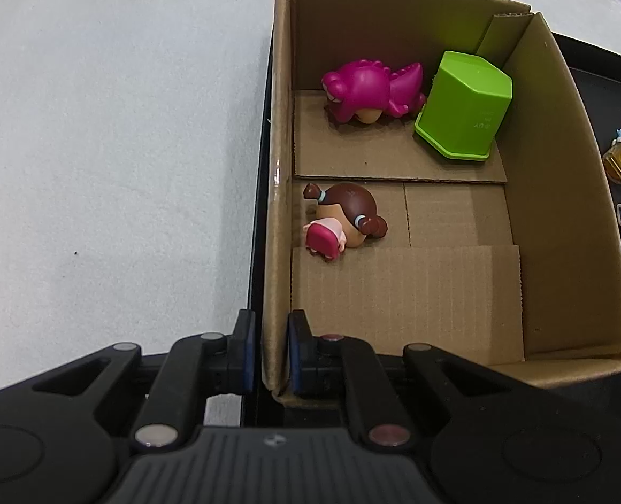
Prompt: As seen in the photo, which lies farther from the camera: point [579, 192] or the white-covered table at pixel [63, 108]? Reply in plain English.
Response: Probably the white-covered table at pixel [63, 108].

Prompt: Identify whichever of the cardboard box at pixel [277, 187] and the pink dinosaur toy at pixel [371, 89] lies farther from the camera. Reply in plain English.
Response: I'd go with the pink dinosaur toy.

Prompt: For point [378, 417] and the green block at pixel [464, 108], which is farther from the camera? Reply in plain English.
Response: The green block at pixel [464, 108] is more distant.

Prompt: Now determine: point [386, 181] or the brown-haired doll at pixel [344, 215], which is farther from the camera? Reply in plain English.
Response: Point [386, 181], by depth.

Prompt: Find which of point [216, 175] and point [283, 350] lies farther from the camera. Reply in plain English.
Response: Point [216, 175] is deeper.

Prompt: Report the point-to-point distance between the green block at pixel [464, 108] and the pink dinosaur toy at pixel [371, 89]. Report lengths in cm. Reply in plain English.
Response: Looks like 5.2 cm.

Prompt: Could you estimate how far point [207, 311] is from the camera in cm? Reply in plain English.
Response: Close to 20.7 cm.

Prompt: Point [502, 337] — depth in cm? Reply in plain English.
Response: It's 19.8 cm away.

